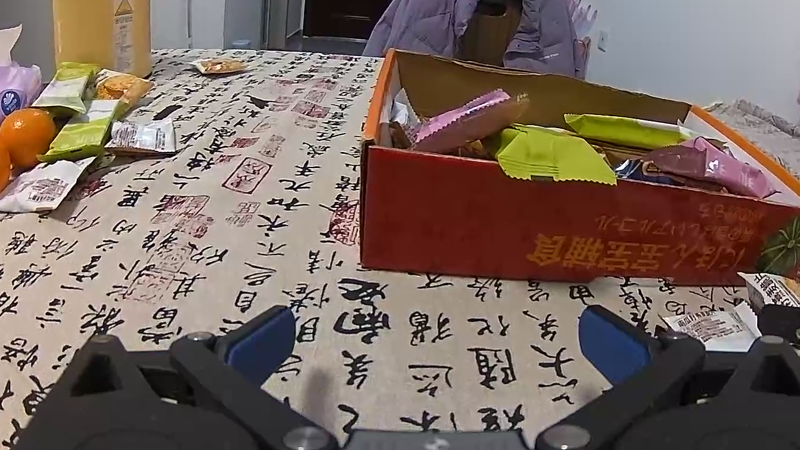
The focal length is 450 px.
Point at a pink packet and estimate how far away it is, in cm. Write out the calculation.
Location: (489, 113)
Opposite edges: (461, 107), (476, 139)
Span in pixels = sqrt((476 - 461)^2 + (139 - 107)^2) = 35 px
Physical span ≈ 2.1 cm
Distance from the camera = focal length * physical span / span in pixels = 450 * 2.1 / 35 = 27.0 cm
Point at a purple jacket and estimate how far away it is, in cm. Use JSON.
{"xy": [430, 14], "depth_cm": 113.0}
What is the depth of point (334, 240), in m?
0.25
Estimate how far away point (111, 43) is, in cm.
39.4
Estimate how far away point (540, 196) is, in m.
0.21
